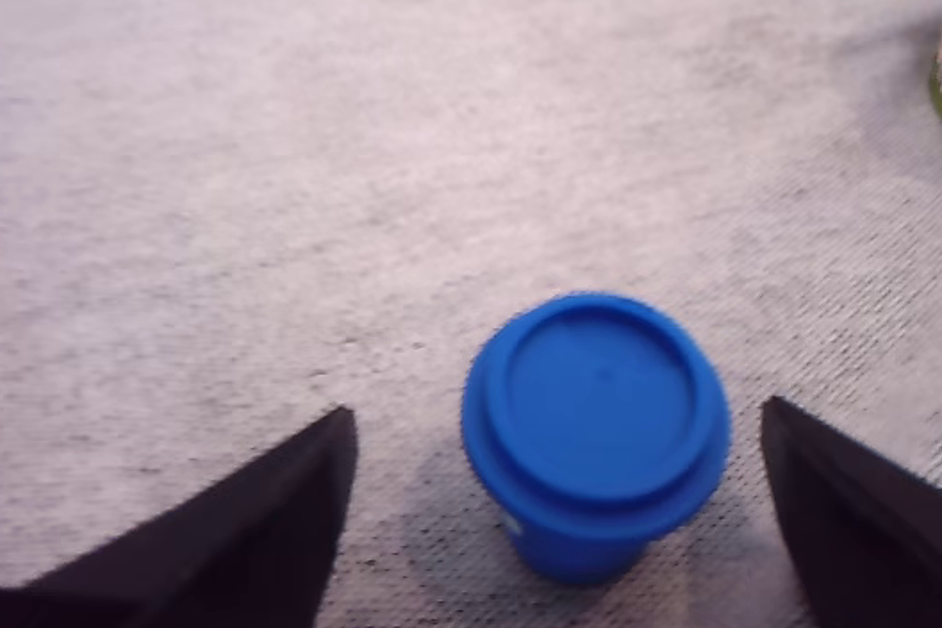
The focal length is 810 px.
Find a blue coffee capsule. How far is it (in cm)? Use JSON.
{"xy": [596, 430], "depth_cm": 10.4}
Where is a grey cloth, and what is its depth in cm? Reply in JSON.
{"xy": [393, 81], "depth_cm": 20.7}
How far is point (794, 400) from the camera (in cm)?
15.0
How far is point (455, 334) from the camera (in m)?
0.16
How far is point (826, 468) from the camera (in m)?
0.11
